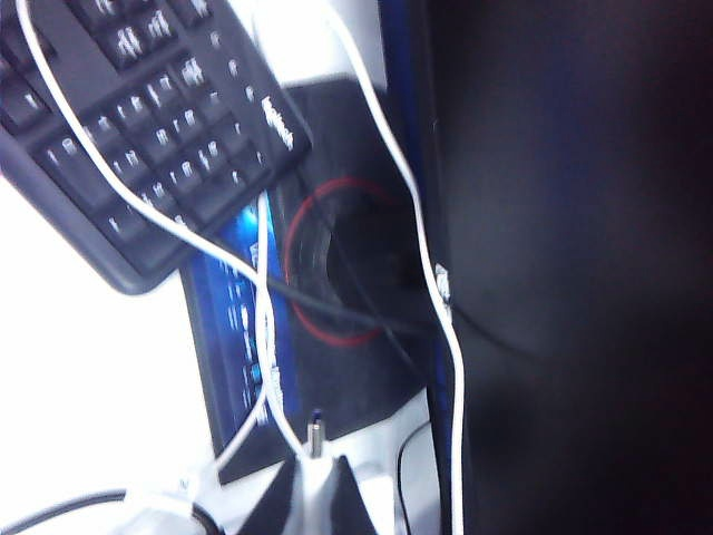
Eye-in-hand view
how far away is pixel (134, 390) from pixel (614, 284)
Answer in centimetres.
Roughly 24.8 cm.
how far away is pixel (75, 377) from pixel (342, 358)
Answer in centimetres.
Roughly 17.2 cm.
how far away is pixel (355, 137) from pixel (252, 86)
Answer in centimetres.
Roughly 10.1 cm.
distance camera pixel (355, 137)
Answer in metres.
Depth: 0.368 m.
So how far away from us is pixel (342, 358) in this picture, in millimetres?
371 mm from the camera.
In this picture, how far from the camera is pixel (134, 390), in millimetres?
I'd say 284 mm.
